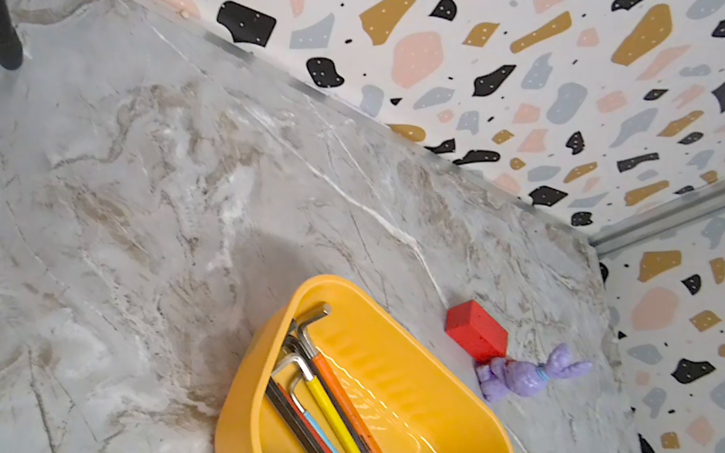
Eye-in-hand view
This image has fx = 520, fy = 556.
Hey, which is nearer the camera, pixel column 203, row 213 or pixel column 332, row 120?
Pixel column 203, row 213
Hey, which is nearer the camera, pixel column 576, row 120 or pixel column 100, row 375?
Pixel column 100, row 375
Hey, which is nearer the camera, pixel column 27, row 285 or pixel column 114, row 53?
Pixel column 27, row 285
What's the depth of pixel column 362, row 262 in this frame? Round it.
20 inches
